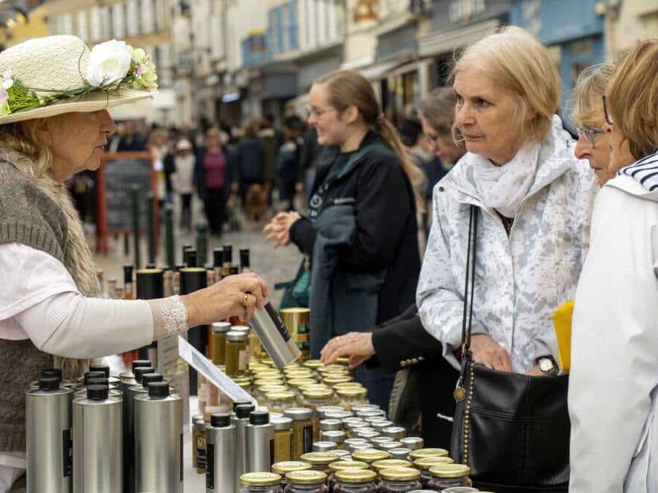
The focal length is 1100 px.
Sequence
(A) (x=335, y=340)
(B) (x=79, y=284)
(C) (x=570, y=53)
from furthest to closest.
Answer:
1. (C) (x=570, y=53)
2. (A) (x=335, y=340)
3. (B) (x=79, y=284)

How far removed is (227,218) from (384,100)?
350 inches

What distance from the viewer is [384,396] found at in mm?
4769

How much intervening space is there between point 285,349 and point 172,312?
0.62 meters

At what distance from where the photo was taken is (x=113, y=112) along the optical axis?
26491 mm

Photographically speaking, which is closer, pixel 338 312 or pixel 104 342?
pixel 104 342

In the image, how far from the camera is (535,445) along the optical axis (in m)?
3.11

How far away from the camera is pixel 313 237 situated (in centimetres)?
513

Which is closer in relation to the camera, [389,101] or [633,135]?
[633,135]

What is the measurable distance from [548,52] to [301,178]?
1611 centimetres

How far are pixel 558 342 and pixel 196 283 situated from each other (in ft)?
5.04

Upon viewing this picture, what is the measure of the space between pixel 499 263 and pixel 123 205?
13.9 m

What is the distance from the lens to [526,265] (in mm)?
3339

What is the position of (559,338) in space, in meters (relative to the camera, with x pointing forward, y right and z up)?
(3.03, 0.64, -0.25)

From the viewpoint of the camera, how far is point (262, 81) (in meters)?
47.2

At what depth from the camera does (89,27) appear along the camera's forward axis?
73.2m

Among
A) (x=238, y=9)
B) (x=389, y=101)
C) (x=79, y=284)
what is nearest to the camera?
(x=79, y=284)

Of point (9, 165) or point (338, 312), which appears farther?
point (338, 312)

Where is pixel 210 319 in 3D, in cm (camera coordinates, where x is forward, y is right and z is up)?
(287, -31, -19)

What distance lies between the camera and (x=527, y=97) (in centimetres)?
344

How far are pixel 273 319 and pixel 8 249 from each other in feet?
2.91

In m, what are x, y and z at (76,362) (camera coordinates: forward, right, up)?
(2.94, -0.68, -0.31)

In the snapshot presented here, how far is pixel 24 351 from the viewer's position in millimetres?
2794
